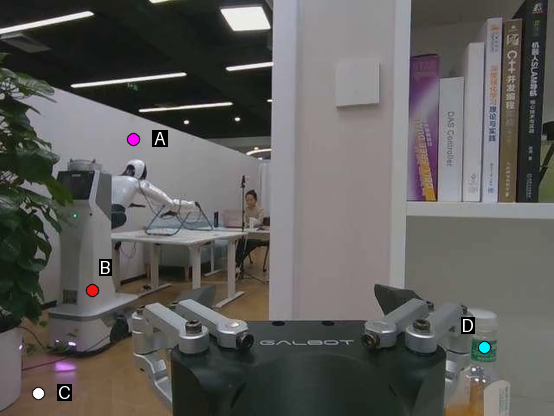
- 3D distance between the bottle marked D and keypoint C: 2.3 m
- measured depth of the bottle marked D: 0.4 m
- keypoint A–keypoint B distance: 2.6 m
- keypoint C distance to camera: 1.9 m
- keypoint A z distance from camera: 4.3 m
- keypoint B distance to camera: 2.3 m
